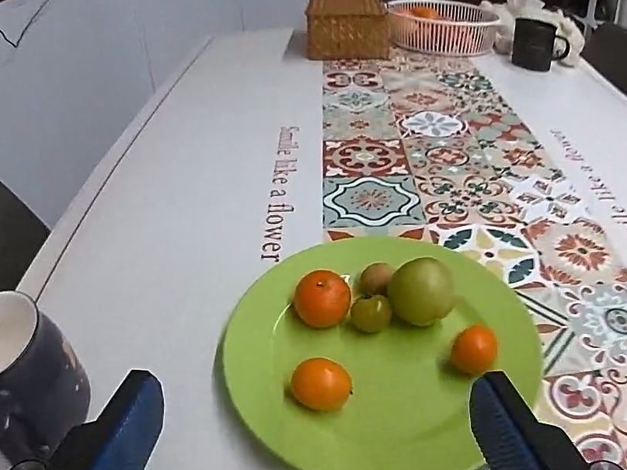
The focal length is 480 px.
**With columns numbered from the left edge, is the column shift that would bring the pink basket at column 443, row 25 to the centre positive or negative?**
negative

**If the goal is to get the green plate at column 423, row 447 farther from the photo's vertical midline, should I tap its left or right side?**
left

**Poking the dark blue mug at column 15, row 373 so it moves away from the image's vertical centre line: right or left side?**
right

